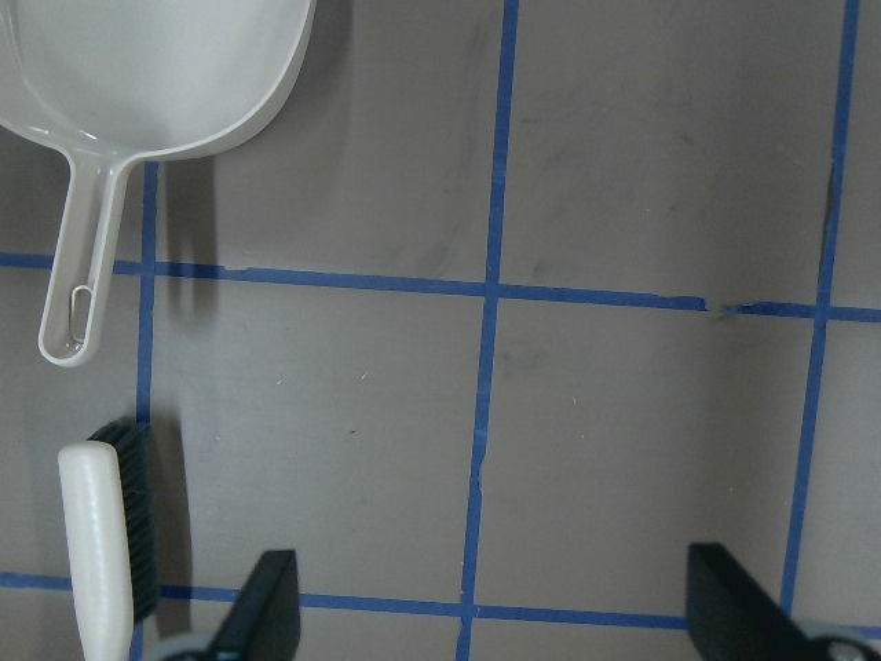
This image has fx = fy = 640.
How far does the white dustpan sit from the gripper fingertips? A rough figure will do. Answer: Approximately 432 millimetres.
